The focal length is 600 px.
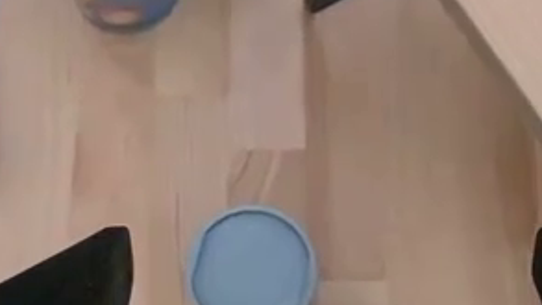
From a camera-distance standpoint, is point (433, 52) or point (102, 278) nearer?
point (102, 278)

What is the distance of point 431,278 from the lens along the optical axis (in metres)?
0.351

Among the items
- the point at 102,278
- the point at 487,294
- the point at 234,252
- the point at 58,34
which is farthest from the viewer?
the point at 58,34

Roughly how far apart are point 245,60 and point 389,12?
99 mm

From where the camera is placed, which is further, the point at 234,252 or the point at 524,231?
the point at 524,231

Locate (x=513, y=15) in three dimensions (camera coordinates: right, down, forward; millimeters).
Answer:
(94, -53, 228)

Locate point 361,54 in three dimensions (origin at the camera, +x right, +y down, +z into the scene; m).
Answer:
(0.058, -0.062, 0.380)

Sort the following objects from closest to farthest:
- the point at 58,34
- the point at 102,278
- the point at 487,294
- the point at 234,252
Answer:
the point at 102,278 → the point at 234,252 → the point at 487,294 → the point at 58,34

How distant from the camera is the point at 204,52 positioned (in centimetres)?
37.8

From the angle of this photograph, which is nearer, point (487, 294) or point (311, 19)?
point (487, 294)

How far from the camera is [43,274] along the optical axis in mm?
84

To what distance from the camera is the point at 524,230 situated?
35.8 centimetres

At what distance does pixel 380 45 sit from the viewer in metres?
0.382

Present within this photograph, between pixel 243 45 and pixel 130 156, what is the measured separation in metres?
0.098

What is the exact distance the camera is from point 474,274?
352 millimetres

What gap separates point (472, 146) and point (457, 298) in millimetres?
92

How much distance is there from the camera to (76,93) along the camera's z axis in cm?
37.0

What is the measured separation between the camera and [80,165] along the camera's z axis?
14.18 inches

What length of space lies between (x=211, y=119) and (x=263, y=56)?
0.170 ft

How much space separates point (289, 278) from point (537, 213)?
0.167m

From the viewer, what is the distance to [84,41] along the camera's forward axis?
0.378 meters

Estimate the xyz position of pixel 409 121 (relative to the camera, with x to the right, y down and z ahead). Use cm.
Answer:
(8.6, -2.0, 37.1)

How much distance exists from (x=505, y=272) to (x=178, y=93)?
0.736 ft
